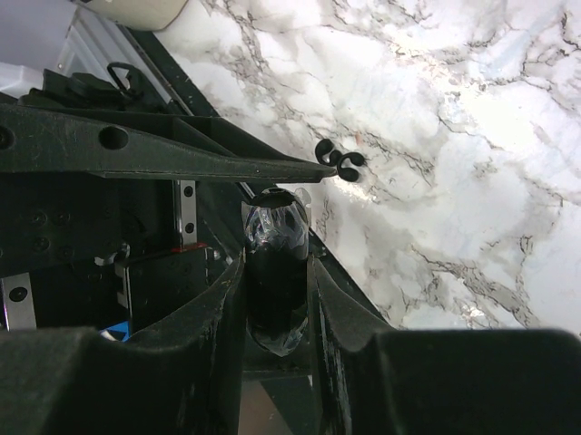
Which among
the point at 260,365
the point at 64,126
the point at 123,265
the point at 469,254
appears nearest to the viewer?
the point at 64,126

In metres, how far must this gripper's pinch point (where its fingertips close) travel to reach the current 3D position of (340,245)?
0.187

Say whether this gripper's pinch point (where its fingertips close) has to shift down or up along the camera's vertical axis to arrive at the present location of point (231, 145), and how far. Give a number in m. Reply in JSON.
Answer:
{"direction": "up", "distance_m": 0.055}

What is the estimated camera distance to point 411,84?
0.292 metres

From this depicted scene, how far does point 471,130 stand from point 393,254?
11.5 centimetres

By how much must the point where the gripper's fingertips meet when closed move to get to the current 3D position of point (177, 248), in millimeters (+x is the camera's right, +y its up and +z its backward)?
(-56, 4, -43)

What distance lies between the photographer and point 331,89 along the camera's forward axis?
33.0 cm

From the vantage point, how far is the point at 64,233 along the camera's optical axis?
0.141 meters

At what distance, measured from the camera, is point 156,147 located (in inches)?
5.02

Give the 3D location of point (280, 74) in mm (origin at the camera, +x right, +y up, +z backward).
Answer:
(-13, 147, -361)

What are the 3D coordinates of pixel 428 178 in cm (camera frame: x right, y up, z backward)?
(10.9, 3.3, -28.7)

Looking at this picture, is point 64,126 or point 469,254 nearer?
point 64,126

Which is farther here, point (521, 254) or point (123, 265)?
point (521, 254)

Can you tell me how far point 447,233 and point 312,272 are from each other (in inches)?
7.67

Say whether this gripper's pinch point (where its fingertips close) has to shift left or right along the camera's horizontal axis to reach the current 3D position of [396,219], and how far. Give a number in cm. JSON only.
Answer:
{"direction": "right", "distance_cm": 9.3}

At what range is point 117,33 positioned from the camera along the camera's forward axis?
0.508 metres

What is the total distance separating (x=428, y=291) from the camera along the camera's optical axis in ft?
0.946

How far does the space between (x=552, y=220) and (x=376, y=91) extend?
0.168 m

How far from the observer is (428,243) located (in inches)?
11.33

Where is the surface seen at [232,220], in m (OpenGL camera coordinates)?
(-0.067, -0.001, -0.400)

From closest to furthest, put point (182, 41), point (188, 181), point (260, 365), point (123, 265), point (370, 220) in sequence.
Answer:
point (260, 365) → point (123, 265) → point (188, 181) → point (370, 220) → point (182, 41)

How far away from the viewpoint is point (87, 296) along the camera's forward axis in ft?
0.540

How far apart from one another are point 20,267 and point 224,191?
0.280m

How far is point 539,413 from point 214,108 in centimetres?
42.3

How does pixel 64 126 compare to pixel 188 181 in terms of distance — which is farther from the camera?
pixel 188 181

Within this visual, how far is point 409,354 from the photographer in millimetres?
32

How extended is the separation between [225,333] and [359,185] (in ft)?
0.822
